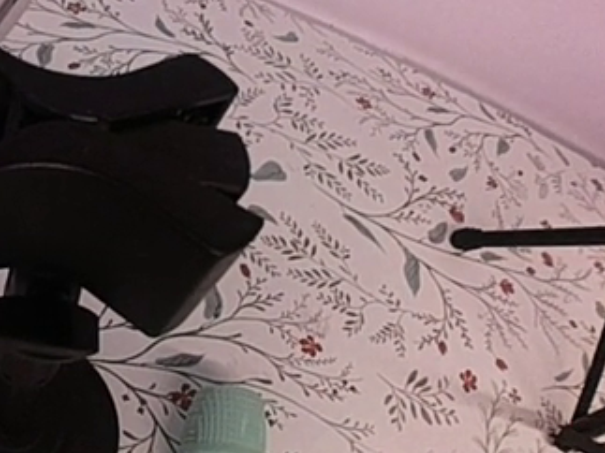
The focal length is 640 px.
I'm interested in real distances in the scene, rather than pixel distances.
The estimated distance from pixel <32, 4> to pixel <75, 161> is 418 millimeters.
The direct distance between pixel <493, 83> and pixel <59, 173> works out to 634 millimeters.
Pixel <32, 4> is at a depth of 451 millimeters.
